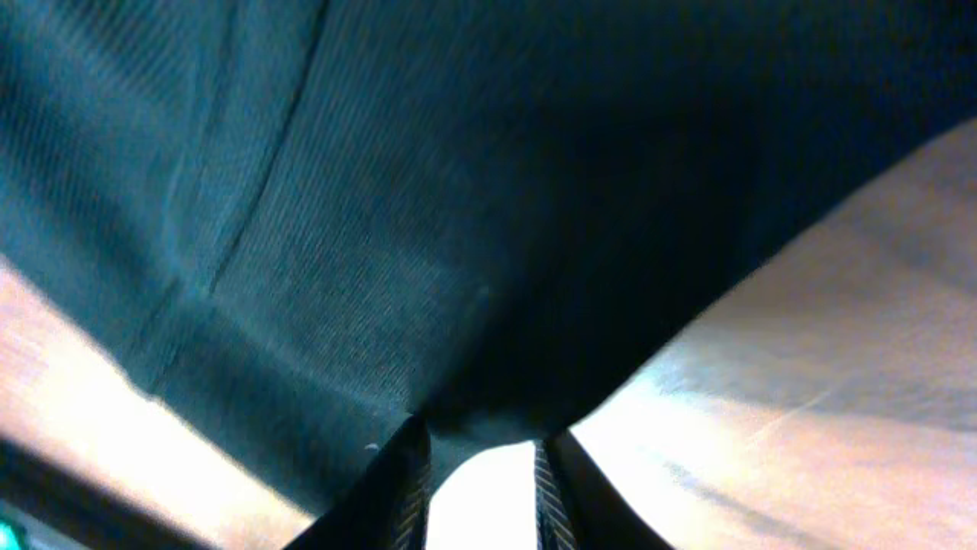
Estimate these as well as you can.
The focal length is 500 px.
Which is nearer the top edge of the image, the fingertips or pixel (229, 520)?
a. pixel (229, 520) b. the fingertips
b
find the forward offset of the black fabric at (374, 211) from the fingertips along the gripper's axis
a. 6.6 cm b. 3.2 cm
b
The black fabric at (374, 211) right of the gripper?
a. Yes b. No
b
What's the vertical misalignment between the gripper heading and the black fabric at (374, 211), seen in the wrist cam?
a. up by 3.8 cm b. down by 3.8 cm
a
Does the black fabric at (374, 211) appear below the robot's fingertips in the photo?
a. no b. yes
a
